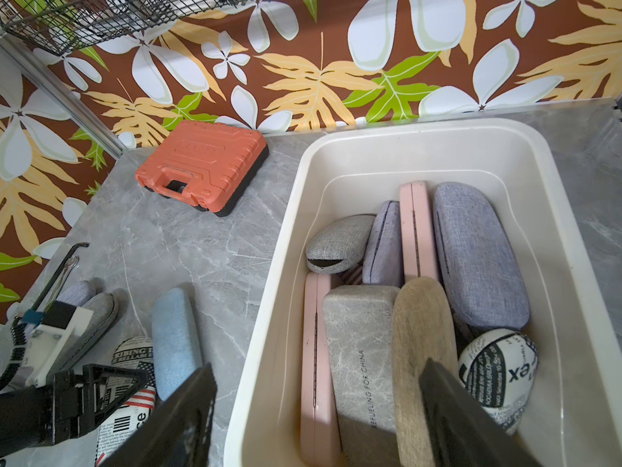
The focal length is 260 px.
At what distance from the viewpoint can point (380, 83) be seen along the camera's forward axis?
51.8 cm

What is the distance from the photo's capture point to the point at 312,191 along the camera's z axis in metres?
0.29

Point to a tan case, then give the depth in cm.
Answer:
(419, 323), 16.9 cm

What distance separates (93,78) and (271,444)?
82.6 centimetres

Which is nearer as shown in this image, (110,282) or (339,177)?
(339,177)

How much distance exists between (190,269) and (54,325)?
0.20 meters

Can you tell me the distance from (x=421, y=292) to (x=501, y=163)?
0.597 feet

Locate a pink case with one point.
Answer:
(314, 343)

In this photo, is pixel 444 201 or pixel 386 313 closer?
pixel 386 313

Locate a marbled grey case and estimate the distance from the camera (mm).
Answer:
(359, 343), 223 mm

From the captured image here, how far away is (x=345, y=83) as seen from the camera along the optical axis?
53.0 cm

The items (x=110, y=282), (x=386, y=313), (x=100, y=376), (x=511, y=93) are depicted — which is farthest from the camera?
(x=110, y=282)

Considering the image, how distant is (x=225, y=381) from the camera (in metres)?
0.37

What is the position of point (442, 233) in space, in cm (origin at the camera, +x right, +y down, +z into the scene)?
(13.3, 0.0, 26.7)

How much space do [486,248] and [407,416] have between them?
15.5 cm

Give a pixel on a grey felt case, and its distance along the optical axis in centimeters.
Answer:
(100,316), 44.8 centimeters

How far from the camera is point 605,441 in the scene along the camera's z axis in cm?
14.4

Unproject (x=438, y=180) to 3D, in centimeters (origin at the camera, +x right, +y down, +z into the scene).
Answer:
(15.0, -5.8, 30.9)

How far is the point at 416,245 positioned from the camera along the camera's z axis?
0.889 feet

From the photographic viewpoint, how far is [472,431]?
0.07m

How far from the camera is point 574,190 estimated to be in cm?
38.0
